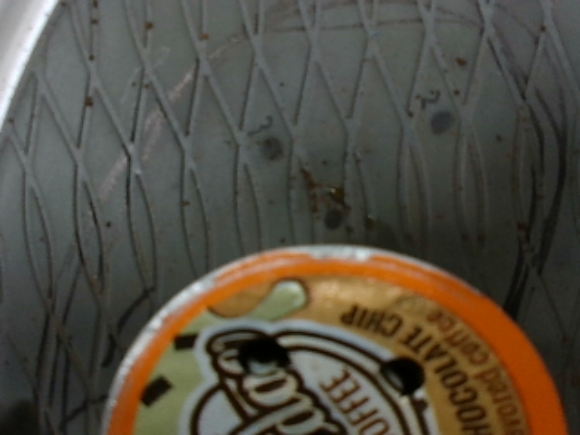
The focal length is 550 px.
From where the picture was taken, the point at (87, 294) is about 10.6 cm away.
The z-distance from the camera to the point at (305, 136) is 9.9 cm.
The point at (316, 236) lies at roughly 10.1 cm from the camera.
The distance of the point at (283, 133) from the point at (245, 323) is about 4.7 cm.
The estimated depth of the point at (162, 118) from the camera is 10.1 cm.
